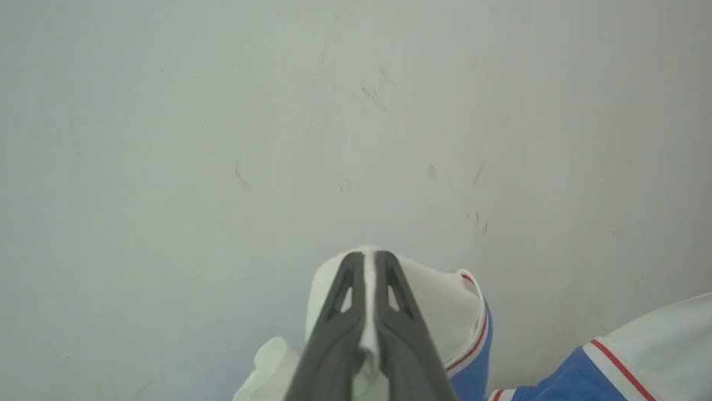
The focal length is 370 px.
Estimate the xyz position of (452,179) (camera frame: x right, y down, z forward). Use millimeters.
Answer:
(113, -24, 437)

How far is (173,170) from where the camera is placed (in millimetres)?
346

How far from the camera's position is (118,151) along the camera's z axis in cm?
32.8

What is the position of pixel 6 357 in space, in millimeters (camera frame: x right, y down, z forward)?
(-323, 145, 351)

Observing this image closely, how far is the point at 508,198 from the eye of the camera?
0.471 meters

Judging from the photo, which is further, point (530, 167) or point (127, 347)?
point (530, 167)

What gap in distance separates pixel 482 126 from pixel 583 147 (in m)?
0.168

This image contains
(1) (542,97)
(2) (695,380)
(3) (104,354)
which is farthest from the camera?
(1) (542,97)

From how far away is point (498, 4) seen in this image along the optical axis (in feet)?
1.268

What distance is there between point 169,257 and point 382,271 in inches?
13.08

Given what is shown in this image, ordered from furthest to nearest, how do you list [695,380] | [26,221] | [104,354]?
[104,354] > [26,221] > [695,380]

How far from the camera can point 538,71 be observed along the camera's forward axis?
42.6 cm

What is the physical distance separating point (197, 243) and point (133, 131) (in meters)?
0.114

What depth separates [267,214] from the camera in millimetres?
385

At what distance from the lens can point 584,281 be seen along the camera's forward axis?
573 millimetres

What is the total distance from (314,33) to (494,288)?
39.7 cm

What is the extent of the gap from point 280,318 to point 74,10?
331 millimetres

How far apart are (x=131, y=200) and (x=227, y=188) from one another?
0.081m

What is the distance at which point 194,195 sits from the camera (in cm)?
35.8

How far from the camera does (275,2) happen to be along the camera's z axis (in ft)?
1.074

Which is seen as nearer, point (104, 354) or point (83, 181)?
point (83, 181)

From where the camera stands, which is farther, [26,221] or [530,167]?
[530,167]

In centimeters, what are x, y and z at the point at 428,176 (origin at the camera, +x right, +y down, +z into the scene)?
(8.3, -2.6, 42.7)
